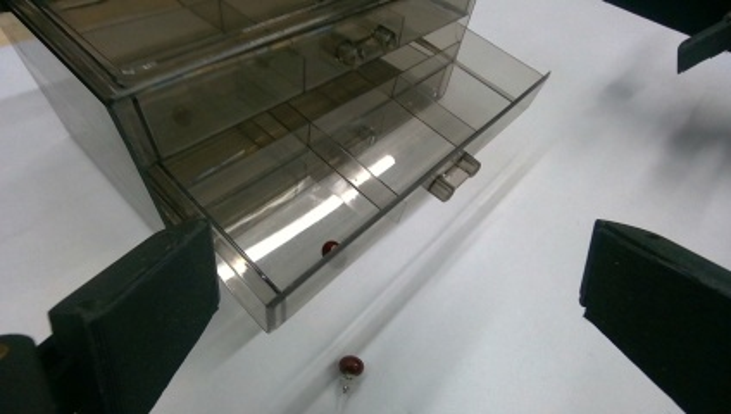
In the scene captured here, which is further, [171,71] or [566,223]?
[566,223]

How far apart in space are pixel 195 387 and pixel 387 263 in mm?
112

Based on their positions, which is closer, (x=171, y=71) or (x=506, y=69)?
(x=171, y=71)

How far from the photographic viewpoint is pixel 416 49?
9.24 inches

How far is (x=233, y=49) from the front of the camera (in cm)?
13.6

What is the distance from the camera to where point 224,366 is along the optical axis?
0.171 metres

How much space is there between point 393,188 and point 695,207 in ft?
0.764

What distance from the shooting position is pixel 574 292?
22.1 centimetres

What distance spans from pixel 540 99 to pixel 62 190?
366 mm

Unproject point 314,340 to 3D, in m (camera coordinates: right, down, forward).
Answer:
(-0.025, 0.066, 0.184)

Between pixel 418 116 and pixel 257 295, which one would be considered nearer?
pixel 257 295

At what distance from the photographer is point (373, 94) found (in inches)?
9.12

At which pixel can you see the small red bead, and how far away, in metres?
(349, 366), 0.170 metres

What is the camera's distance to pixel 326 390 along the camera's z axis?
17.2cm

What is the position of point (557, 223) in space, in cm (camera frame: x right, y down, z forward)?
(12.9, 1.1, 25.1)

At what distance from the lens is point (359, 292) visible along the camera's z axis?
0.203m

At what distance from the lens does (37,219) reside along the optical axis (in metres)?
0.200

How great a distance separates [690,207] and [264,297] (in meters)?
0.319
